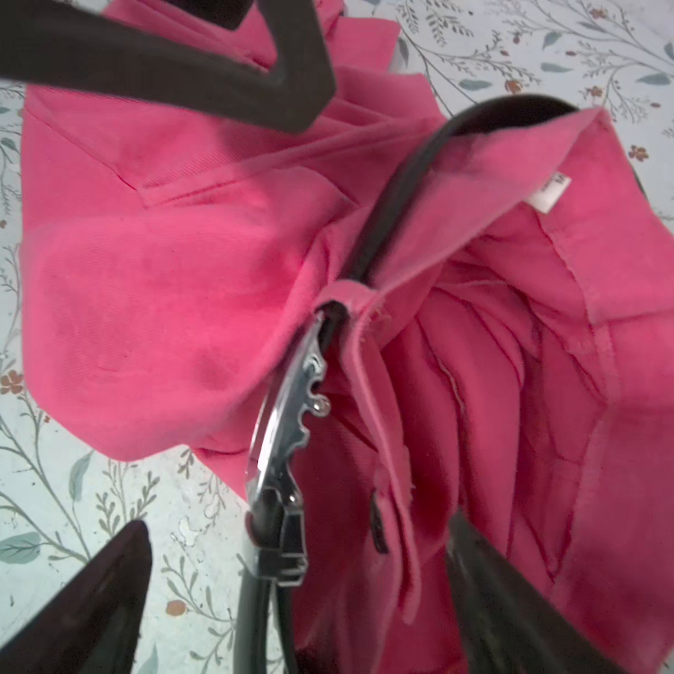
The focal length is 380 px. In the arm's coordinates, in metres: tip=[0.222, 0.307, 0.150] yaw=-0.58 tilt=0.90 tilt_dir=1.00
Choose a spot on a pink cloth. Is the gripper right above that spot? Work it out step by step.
Pink cloth: pixel (519, 387)
Spot straight below the gripper: (303, 539)
Gap right in the image: about 0.120 m
Gap up in the image: about 0.069 m
Image right, in the arm's axes = (cos(yaw), sin(yaw)) = (cos(-0.58), sin(-0.58)) = (0.836, -0.548)
Image up, in the arm's axes = (-sin(yaw), cos(yaw)) = (0.548, 0.836)
Move = gap right * image right + gap up * image up = 0.120 * (0.836, -0.548) + 0.069 * (0.548, 0.836) = (0.138, -0.008) m
Goal = tip + move = (0.222, 0.307) + (0.138, -0.008) = (0.360, 0.299) m
Distance to move = sqrt(0.138^2 + (-0.008)^2) = 0.138 m
Lined up (within 0.02 m)? 0.138 >= 0.02, so no
